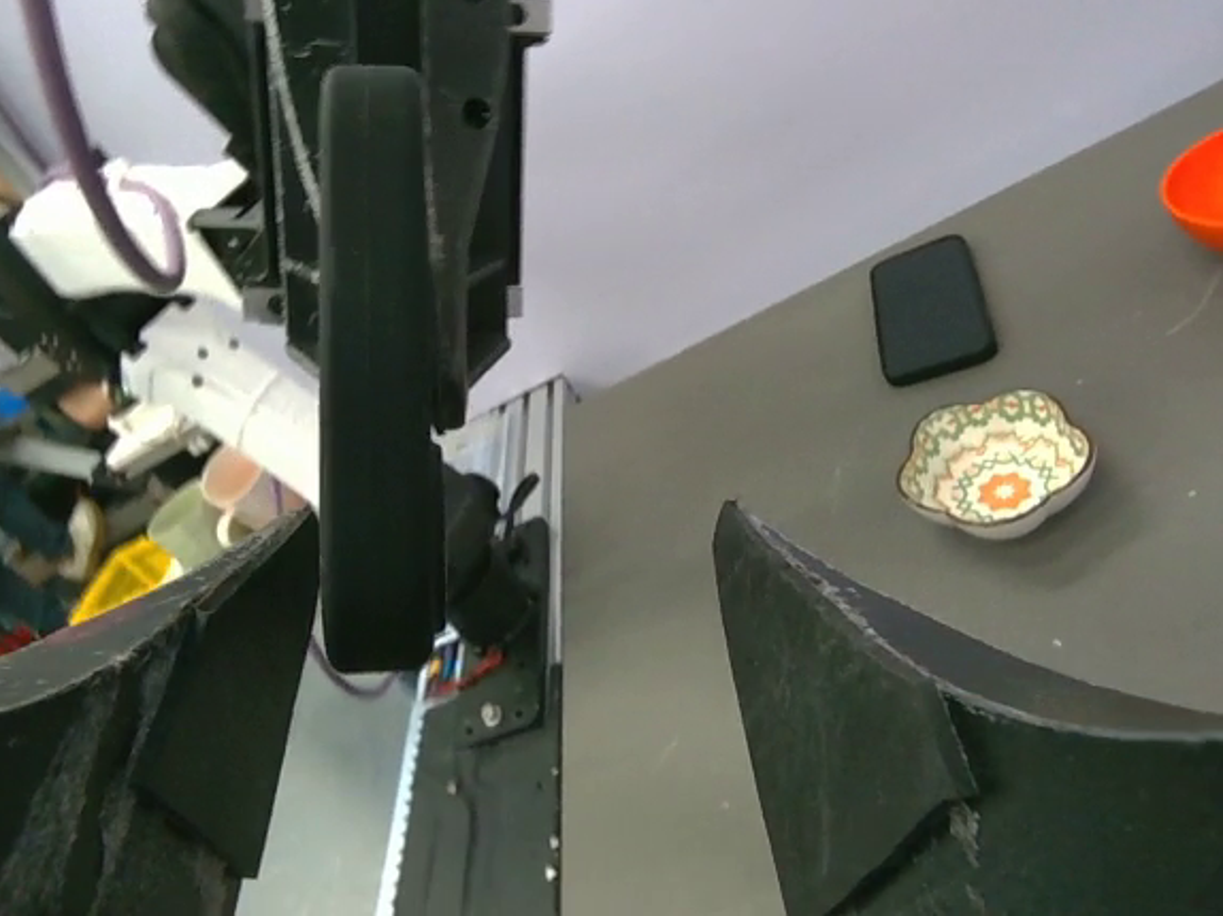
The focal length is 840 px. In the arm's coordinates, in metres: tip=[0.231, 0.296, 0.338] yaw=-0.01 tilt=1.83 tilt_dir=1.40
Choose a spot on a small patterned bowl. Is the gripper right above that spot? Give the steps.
Small patterned bowl: pixel (998, 463)
Going straight down, the gripper lands: below the picture
Offset right in the picture ≈ 0.139 m
Offset up in the picture ≈ 0.272 m
Picture right, in the arm's axes = (cos(yaw), sin(yaw)) = (cos(-0.01), sin(-0.01)) = (1.000, -0.010)
Picture up, in the arm's axes = (-sin(yaw), cos(yaw)) = (0.010, 1.000)
Move = offset right * picture right + offset up * picture up = 0.139 * (1.000, -0.010) + 0.272 * (0.010, 1.000) = (0.142, 0.271) m
Target = tip + move = (0.231, 0.296) + (0.142, 0.271) = (0.373, 0.567) m
Length of the move = sqrt(0.142^2 + 0.271^2) = 0.306 m
Lined up (within 0.02 m)? 0.306 >= 0.02, so no
